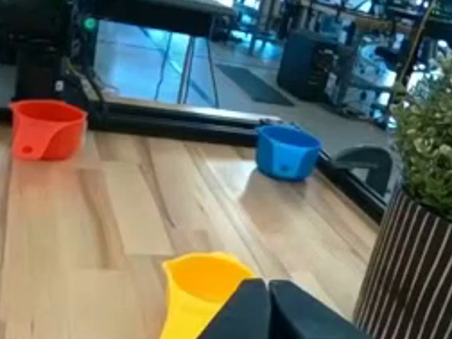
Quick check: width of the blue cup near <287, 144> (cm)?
approximately 7.3 cm
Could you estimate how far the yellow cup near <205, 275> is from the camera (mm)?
approximately 420 mm
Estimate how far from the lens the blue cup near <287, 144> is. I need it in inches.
approximately 29.3 in
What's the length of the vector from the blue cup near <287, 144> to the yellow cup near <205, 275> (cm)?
approximately 36.2 cm
